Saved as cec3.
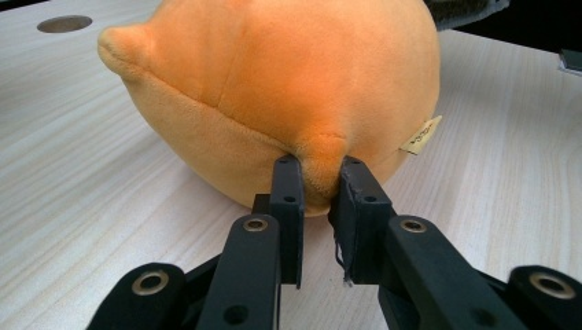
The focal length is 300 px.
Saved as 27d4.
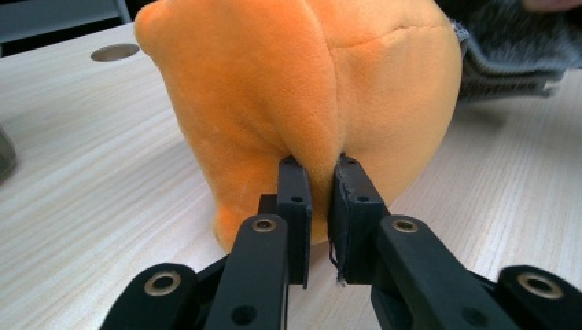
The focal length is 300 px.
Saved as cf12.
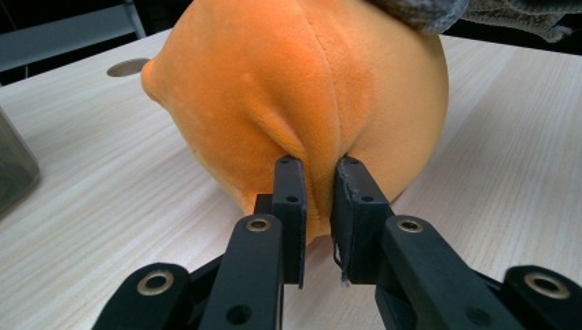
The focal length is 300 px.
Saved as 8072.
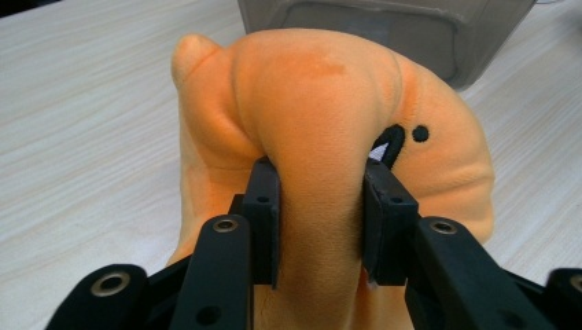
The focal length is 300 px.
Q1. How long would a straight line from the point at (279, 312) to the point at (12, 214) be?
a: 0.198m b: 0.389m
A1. a

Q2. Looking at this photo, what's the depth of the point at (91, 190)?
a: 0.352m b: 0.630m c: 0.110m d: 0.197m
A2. d

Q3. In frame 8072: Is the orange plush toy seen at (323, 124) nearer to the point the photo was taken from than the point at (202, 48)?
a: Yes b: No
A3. a

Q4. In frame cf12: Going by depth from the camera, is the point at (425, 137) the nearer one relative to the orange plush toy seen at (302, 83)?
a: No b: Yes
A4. a

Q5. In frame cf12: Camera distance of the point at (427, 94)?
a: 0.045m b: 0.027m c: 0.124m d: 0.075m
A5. c

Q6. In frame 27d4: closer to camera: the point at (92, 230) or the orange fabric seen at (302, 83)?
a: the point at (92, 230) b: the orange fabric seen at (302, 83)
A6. b

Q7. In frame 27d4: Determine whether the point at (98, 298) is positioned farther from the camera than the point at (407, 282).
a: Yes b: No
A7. a

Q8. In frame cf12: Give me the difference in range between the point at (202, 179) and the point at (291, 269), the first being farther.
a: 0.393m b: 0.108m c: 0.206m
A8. b

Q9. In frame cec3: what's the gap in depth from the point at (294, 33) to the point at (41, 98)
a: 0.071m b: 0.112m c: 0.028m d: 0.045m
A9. b

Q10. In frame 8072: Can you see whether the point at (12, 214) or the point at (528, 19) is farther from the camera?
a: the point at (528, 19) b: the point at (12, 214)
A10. a

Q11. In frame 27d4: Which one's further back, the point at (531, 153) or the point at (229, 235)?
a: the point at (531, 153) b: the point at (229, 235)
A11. a

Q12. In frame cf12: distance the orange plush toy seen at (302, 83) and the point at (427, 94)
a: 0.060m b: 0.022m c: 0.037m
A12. a

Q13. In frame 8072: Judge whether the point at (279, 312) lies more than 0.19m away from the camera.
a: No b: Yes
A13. a

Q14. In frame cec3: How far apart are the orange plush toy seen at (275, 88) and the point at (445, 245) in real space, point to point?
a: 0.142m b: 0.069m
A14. b

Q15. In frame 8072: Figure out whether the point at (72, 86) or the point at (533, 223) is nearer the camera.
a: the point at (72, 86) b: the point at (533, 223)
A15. b

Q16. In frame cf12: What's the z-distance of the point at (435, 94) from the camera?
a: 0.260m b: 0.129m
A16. b

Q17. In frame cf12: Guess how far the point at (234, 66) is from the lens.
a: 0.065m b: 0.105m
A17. b

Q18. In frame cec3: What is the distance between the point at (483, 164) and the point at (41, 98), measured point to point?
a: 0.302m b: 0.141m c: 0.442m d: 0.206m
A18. a

